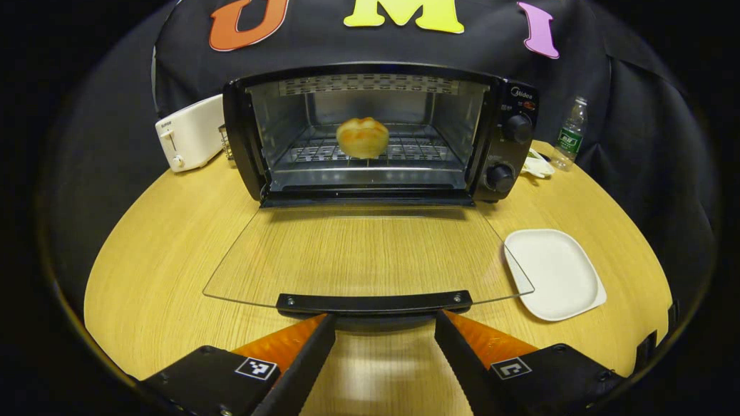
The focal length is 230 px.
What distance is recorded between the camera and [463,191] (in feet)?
0.88

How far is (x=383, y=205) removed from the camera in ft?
0.91

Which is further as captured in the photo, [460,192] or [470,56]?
[470,56]

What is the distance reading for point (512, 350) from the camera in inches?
2.85

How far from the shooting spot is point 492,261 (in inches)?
8.47

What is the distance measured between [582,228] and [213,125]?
77.4cm

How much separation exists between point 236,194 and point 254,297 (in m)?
0.21

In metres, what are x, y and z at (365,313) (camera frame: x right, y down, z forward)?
(-0.005, 0.086, 0.148)

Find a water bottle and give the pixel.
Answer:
(571, 132)

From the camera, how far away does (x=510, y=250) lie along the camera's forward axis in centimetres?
22.0

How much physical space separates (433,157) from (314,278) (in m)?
0.25

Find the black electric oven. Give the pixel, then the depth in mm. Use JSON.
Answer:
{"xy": [505, 134], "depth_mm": 203}

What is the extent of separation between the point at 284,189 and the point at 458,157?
9.07 inches

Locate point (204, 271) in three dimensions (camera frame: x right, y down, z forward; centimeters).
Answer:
(-19.9, 8.1, 20.9)

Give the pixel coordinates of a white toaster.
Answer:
[189, 142]

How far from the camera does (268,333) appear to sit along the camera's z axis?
6.30 inches

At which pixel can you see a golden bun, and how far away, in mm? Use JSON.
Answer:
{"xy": [362, 137], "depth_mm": 272}

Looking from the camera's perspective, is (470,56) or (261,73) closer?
(261,73)

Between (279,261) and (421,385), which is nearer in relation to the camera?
(421,385)

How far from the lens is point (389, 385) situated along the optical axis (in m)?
0.12

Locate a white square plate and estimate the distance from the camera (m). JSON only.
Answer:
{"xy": [554, 273], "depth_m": 0.186}

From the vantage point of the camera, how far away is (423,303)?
0.15 meters
